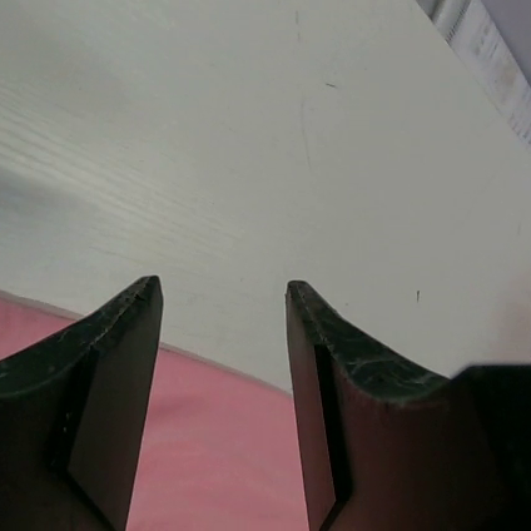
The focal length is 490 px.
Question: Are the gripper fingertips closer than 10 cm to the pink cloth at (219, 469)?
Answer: no

